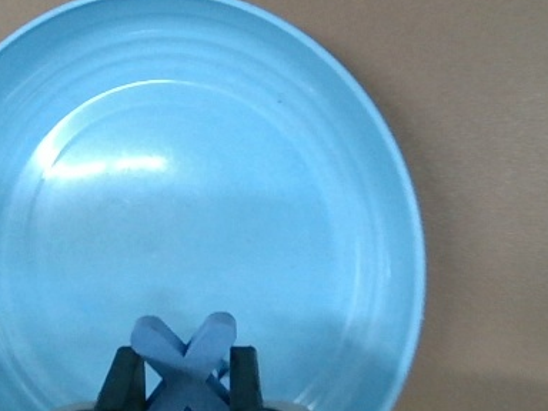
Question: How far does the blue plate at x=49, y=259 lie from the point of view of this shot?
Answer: Approx. 9.3 inches

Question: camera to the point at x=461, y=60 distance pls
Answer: Approx. 8.4 inches

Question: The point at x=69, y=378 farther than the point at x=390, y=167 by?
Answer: Approx. 1.6 inches

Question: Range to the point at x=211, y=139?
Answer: Approx. 8.9 inches

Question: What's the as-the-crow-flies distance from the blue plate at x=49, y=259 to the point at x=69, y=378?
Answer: Approx. 2.1 inches

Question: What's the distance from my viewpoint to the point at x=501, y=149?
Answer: Approx. 8.3 inches

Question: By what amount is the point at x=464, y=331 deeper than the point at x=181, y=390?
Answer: Approx. 2.6 inches

